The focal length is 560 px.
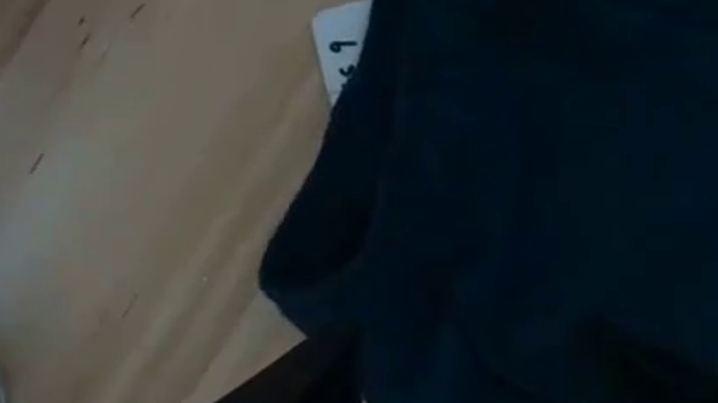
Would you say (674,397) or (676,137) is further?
(676,137)

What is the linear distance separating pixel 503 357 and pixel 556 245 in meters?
0.040

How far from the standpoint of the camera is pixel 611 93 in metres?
0.175

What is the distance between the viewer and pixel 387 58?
7.28 inches

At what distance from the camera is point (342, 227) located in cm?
18.1

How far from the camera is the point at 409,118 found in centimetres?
18.0

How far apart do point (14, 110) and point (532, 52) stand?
0.575 feet

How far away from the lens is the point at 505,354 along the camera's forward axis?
0.551 ft

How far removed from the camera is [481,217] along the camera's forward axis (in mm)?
176

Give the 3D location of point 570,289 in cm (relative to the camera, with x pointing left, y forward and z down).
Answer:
(-6.7, 16.8, 2.8)

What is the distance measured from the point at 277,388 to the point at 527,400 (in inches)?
4.64

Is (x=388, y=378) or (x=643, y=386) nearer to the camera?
(x=643, y=386)

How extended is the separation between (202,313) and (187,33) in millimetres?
94

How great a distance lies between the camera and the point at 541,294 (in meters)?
0.170

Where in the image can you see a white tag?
[335,46]

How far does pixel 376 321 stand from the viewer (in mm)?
174

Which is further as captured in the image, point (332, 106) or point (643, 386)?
point (332, 106)

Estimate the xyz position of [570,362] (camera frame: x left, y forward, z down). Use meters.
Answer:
(-0.067, 0.165, 0.051)
